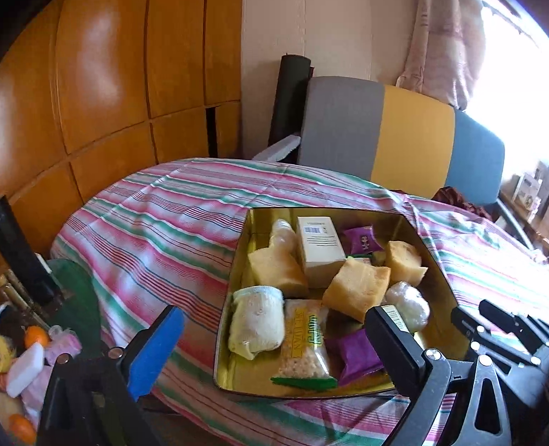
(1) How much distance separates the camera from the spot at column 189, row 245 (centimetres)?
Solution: About 34.6 cm.
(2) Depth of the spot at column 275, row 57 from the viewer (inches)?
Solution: About 42.4 in.
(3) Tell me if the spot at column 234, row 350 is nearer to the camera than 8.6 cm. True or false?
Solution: False.
